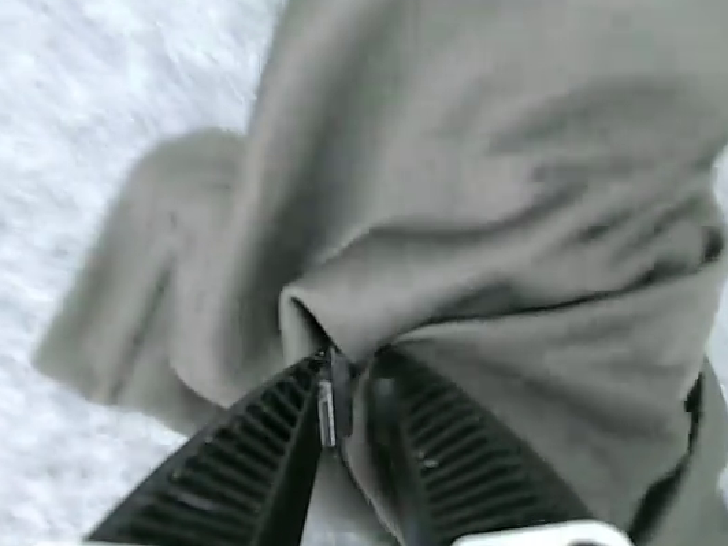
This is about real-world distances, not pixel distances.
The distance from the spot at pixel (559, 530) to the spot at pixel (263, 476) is 4 cm.
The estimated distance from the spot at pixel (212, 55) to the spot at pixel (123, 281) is 6 cm.
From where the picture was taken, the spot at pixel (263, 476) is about 9 cm away.
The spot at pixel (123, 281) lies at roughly 15 cm from the camera.
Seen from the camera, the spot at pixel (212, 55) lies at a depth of 14 cm.
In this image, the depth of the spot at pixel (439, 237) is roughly 15 cm.
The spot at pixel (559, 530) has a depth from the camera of 8 cm.
